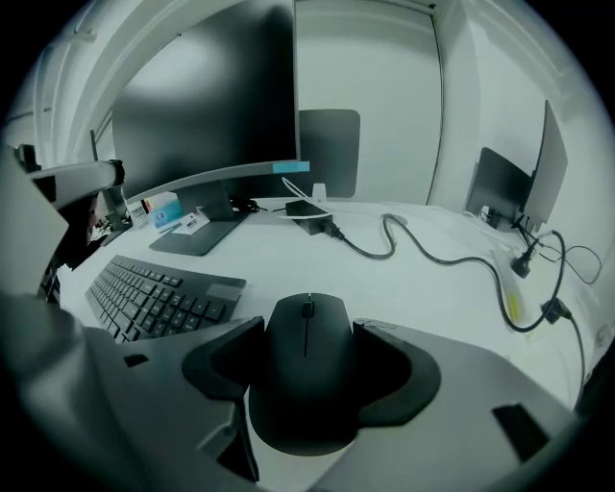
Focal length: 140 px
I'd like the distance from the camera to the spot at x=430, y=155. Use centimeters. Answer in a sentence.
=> The range from the camera to the spot at x=430, y=155 is 46.8 cm.
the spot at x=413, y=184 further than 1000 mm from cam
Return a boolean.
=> False
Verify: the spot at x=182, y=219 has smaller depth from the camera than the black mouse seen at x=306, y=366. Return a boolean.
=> False
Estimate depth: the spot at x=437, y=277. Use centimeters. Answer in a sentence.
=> Looking through the camera, the spot at x=437, y=277 is about 15.7 cm away.
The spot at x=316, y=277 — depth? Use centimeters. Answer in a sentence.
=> The z-distance from the camera to the spot at x=316, y=277 is 17.6 cm.
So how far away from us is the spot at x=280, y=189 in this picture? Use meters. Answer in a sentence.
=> The range from the camera to the spot at x=280, y=189 is 0.385 m.
